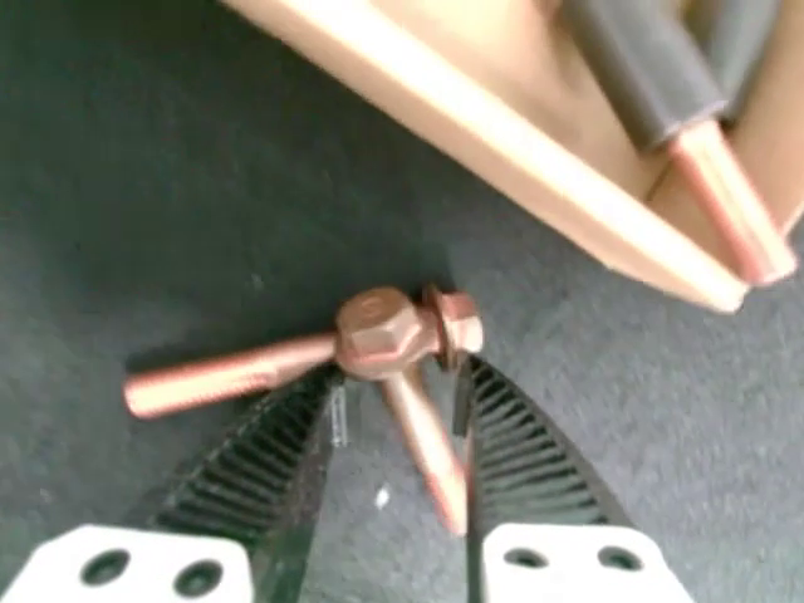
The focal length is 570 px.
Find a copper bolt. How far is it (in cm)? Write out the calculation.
Position in the image: (701, 153)
Opposite edges: (686, 128), (777, 280)
Size in the image = √((777 - 686)² + (280 - 128)²) = 177 px
Physical size ≈ 3.2 cm
Depth = focal length · physical size / size in the image = 570 · 3.2 / 177 = 10.3 cm
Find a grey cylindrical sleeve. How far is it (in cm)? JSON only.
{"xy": [646, 62], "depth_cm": 10.2}
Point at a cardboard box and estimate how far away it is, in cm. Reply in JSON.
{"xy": [559, 162], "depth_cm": 8.7}
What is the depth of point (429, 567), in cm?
15.1
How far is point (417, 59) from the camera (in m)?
0.08
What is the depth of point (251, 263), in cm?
12.0
